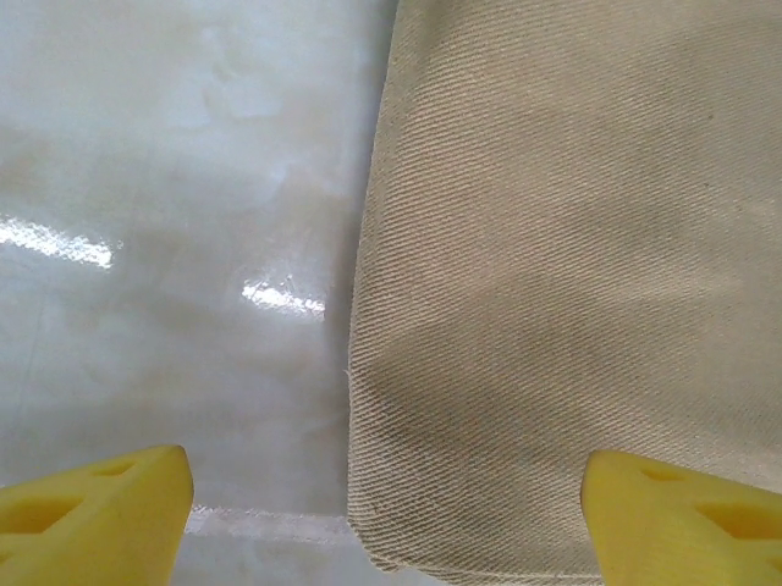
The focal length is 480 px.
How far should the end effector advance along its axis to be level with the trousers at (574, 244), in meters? Looks like 0.064 m.
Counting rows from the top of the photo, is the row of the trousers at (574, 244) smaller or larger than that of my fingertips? The row number is smaller for the trousers at (574, 244).
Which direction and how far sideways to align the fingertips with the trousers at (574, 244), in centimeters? 5.5 cm right, approximately.
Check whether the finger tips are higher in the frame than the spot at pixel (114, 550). Yes.
